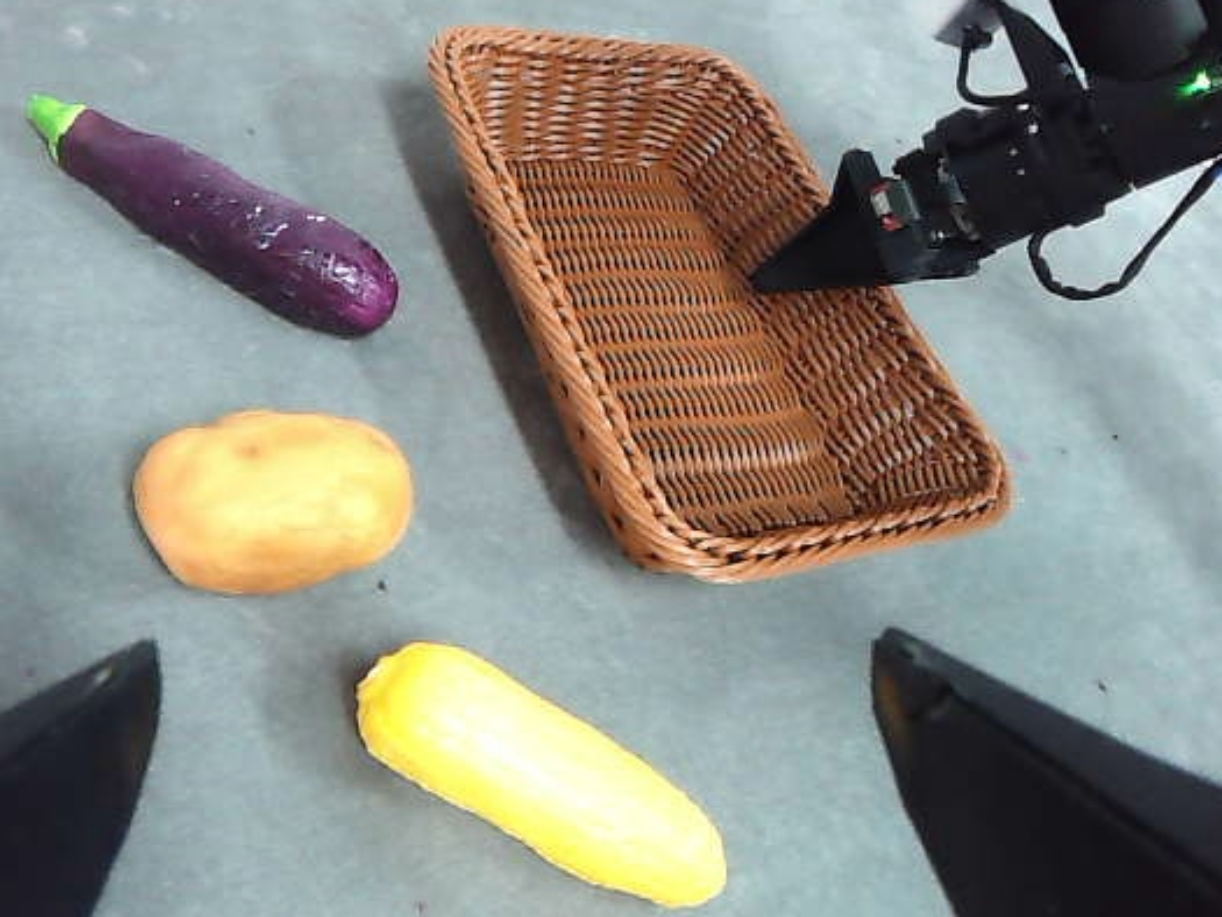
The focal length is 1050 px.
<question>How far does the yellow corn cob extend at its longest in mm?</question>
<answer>133 millimetres</answer>
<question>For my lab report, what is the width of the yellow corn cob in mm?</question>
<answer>41 millimetres</answer>
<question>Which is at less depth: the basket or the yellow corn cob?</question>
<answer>the yellow corn cob</answer>
